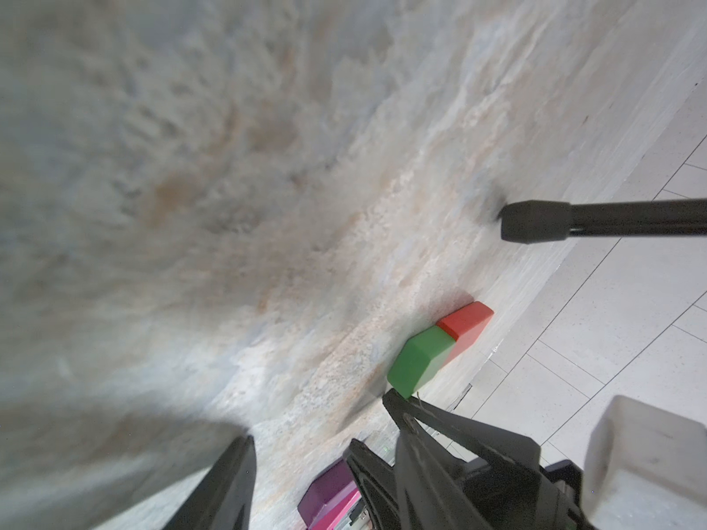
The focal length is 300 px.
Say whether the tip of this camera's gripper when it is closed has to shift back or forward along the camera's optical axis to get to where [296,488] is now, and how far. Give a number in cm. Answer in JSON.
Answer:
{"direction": "forward", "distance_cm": 7.2}

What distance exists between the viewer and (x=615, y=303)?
1.879 feet

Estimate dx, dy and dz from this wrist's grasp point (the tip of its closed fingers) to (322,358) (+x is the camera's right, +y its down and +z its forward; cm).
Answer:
(-0.2, -2.4, 0.6)

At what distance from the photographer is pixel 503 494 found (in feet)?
0.484

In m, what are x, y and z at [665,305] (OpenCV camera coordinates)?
(0.507, 0.064, 0.535)

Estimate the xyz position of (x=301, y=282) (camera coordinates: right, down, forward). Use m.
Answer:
(-0.013, 0.004, 0.070)

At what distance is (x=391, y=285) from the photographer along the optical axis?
0.352 ft

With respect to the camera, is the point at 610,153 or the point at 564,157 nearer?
the point at 564,157

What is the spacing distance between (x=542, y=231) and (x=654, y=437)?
3.10 inches

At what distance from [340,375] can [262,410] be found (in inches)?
1.46

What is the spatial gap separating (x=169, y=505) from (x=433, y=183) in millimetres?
118

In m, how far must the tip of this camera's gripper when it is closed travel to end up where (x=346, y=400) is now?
0.049

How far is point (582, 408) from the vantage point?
60.8 cm

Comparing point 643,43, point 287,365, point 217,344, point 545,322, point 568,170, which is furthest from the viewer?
point 545,322

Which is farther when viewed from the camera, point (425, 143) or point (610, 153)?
point (610, 153)

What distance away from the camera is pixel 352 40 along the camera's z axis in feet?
0.156

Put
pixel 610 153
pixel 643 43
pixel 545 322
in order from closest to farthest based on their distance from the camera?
1. pixel 643 43
2. pixel 610 153
3. pixel 545 322

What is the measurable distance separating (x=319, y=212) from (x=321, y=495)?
0.189m

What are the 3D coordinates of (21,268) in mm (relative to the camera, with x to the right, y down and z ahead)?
(-39, 0, 31)

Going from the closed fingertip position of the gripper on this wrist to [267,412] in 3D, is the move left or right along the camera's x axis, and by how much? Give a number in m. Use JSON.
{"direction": "left", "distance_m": 0.019}

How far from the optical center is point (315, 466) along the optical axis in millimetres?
168

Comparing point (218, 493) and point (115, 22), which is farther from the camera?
point (218, 493)

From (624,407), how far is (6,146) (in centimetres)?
17.8

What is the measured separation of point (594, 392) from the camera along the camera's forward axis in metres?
0.595

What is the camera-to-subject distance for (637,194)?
0.544 m

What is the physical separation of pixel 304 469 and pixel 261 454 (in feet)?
0.203

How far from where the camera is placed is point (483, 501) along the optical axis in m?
0.146
